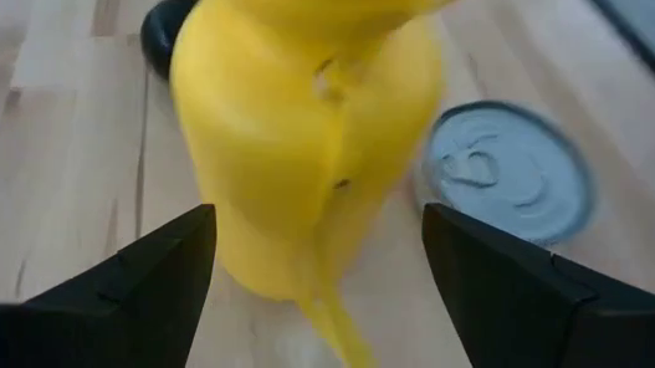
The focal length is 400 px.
Prompt: If the black ball slid a bit rightward in the camera's view, would the room between it and the gripper become larger or smaller?
Response: smaller

Prompt: If the image gets a direction arrow showing which way the black ball must move to reach the gripper, does it point left or right?
Response: right

Prompt: To stretch a string straight from the camera to one object, which needs the shorter string, the black ball or the yellow bottle @ (x=308, y=73)?
Response: the yellow bottle

